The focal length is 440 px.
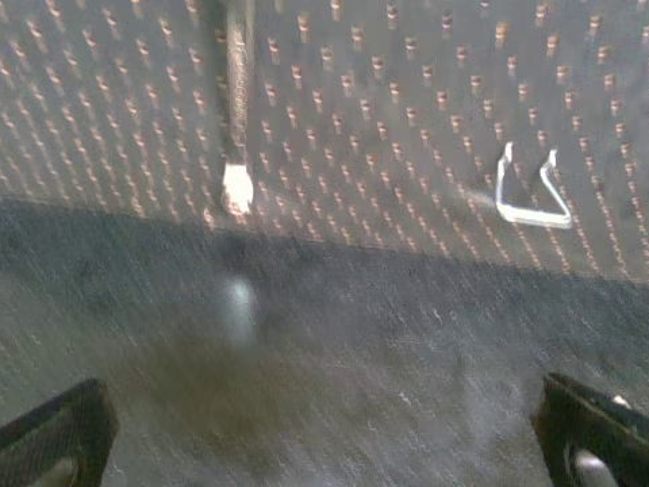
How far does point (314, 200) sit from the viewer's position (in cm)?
31.3

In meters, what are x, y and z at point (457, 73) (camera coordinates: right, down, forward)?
(0.067, -0.086, 0.223)

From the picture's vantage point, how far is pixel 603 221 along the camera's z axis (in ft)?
1.020

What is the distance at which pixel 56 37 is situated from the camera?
21.6 centimetres

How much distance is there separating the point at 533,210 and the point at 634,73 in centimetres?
10.9

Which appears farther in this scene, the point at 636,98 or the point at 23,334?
the point at 23,334

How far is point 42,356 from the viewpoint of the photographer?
10.65 inches

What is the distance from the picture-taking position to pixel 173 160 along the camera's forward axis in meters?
0.285

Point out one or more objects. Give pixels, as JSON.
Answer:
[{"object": "bent wire hook", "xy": [533, 215]}]

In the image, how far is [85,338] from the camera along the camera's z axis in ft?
0.921

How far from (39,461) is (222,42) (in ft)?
0.642

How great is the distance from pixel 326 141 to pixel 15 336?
23.3 centimetres

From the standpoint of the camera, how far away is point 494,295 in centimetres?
35.0

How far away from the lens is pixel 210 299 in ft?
1.013

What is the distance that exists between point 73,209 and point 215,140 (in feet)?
0.469

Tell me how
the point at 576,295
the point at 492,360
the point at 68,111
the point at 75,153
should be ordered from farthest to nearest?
the point at 576,295 → the point at 492,360 → the point at 75,153 → the point at 68,111

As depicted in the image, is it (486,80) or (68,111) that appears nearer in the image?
(486,80)

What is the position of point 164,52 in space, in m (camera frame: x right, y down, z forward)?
(-0.082, -0.098, 0.221)
